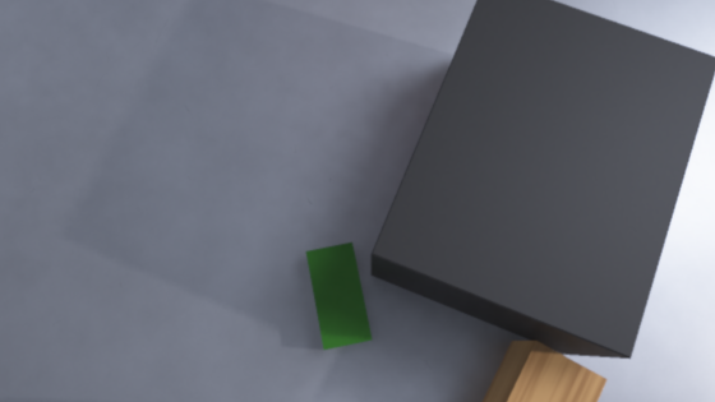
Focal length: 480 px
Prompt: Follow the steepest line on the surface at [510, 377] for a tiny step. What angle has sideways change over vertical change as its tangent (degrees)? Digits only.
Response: 0

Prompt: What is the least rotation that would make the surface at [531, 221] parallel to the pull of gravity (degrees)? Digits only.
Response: 90

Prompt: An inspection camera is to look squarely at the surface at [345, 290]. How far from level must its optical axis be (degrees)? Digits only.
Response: 90

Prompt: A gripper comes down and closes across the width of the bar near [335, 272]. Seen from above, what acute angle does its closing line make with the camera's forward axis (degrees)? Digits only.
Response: 79

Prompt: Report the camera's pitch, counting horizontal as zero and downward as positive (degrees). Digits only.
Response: 73

